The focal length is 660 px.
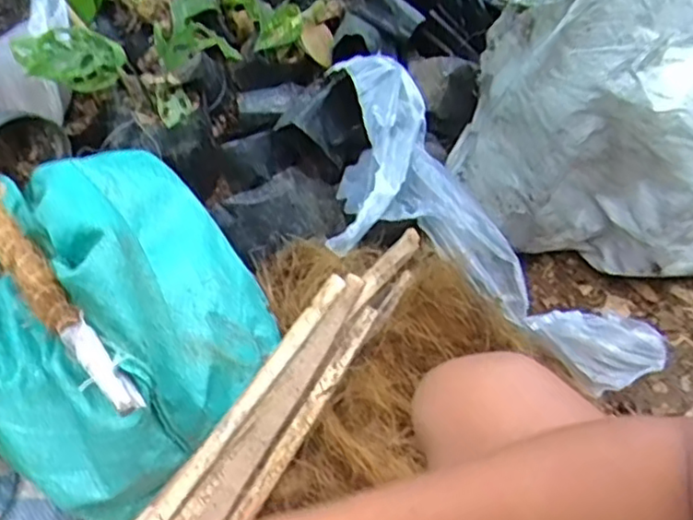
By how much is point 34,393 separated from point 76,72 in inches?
15.89

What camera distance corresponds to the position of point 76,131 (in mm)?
977

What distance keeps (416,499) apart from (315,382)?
1.286ft

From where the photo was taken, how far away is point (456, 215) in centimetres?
82.3

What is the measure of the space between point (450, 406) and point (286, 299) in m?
0.38

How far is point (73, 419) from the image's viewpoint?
2.038 ft

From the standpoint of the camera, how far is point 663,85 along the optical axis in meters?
0.69

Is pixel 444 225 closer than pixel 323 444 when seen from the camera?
No

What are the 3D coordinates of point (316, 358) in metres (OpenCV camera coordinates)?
(-0.033, 0.109, 0.735)

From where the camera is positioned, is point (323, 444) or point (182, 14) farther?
point (182, 14)

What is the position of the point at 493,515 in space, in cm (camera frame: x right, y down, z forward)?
(7.7, 13.4, 34.5)

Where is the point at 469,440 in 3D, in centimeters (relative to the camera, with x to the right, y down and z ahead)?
(8.4, 12.3, 45.3)

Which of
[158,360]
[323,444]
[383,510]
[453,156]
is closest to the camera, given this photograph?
[383,510]

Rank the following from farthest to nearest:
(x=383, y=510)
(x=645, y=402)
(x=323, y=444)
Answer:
(x=645, y=402) > (x=323, y=444) > (x=383, y=510)

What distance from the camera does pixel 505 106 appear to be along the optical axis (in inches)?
29.28

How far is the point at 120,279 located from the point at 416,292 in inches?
12.71

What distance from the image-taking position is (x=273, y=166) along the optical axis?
3.087ft

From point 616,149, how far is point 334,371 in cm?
40.9

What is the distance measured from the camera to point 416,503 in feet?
1.12

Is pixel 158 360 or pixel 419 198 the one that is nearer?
pixel 158 360

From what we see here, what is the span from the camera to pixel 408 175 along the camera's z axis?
84.8cm

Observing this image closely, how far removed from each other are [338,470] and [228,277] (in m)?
0.25

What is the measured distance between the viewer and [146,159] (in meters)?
0.84
